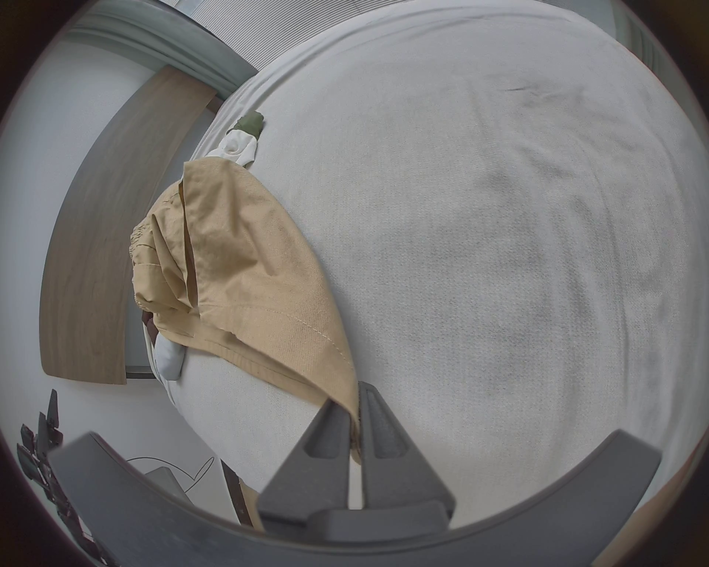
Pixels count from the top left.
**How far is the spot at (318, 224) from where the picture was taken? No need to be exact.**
17 centimeters

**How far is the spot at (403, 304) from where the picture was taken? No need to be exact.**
12 centimeters

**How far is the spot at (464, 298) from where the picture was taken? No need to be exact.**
10 centimeters

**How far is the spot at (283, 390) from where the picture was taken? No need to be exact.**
15 centimeters

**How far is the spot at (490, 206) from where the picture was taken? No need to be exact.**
10 centimeters

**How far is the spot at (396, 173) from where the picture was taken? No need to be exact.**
14 centimeters

